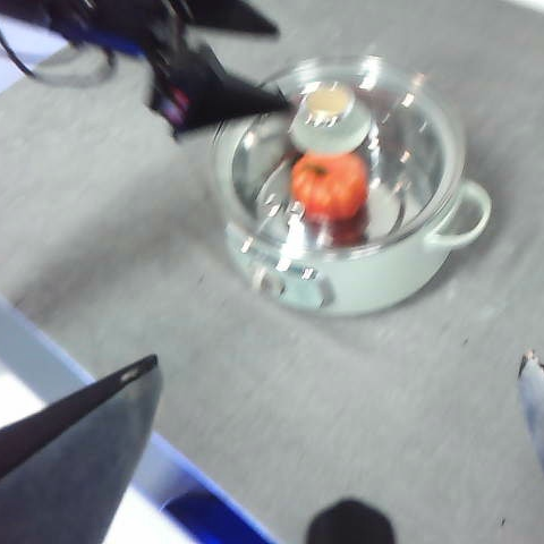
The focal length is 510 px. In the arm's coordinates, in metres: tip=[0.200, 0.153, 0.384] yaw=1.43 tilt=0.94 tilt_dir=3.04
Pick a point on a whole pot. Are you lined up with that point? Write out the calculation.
Whole pot: pixel (349, 181)
Spot straight below the gripper: (355, 515)
Gap right in the picture: about -0.004 m
Gap up in the picture: about 0.293 m
Picture right, in the arm's axes = (cos(yaw), sin(yaw)) = (cos(1.43), sin(1.43)) = (0.140, 0.990)
Picture up, in the arm's axes = (-sin(yaw), cos(yaw)) = (-0.990, 0.140)
Move = gap right * picture right + gap up * picture up = -0.004 * (0.140, 0.990) + 0.293 * (-0.990, 0.140) = (-0.291, 0.037) m
New position = tip + move = (0.200, 0.153) + (-0.291, 0.037) = (-0.091, 0.190) m
Distance to move = sqrt((-0.291)^2 + 0.037^2) = 0.293 m
Lined up (within 0.02 m)? 0.293 >= 0.02, so no
